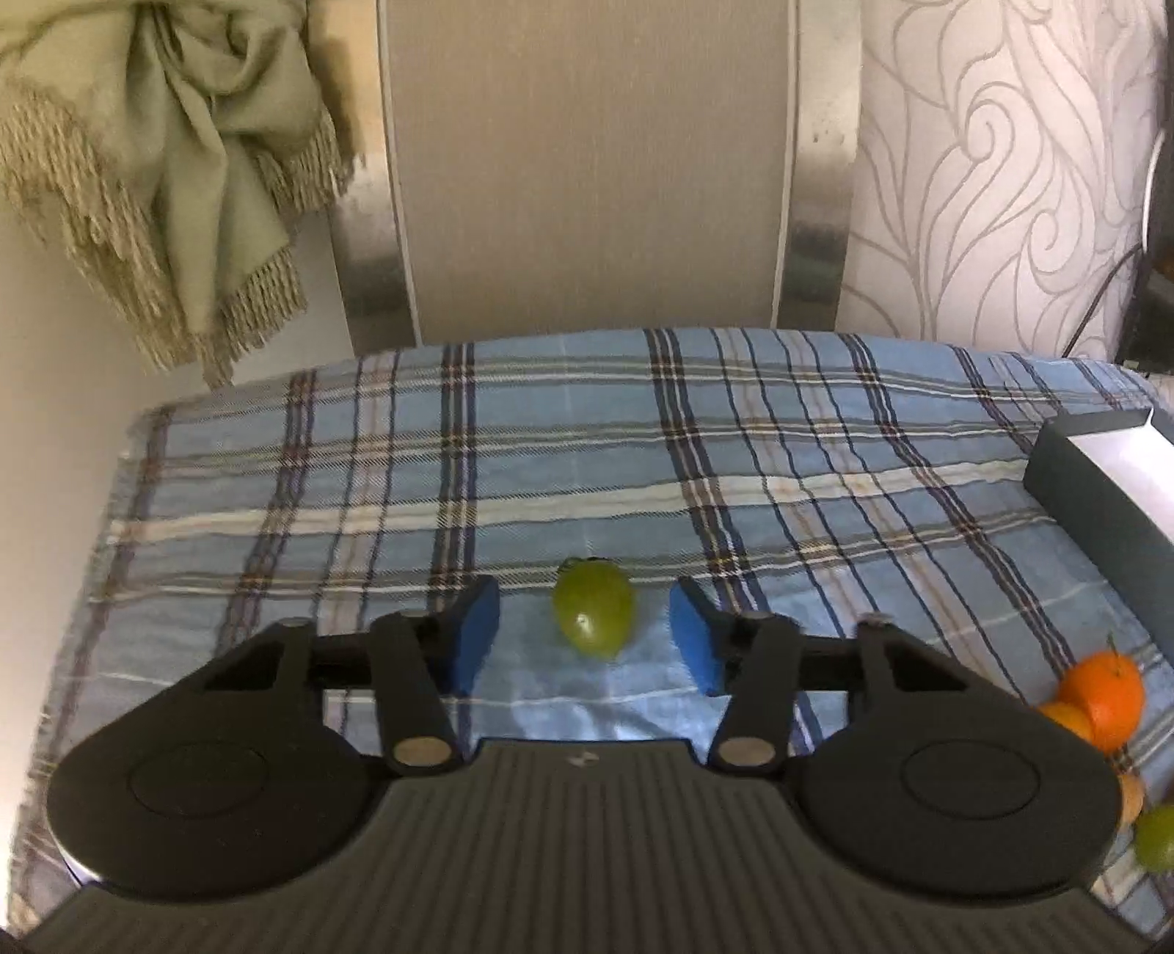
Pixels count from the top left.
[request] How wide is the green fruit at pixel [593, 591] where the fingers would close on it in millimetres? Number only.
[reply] 26
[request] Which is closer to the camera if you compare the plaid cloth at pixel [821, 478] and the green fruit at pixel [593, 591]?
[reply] green fruit
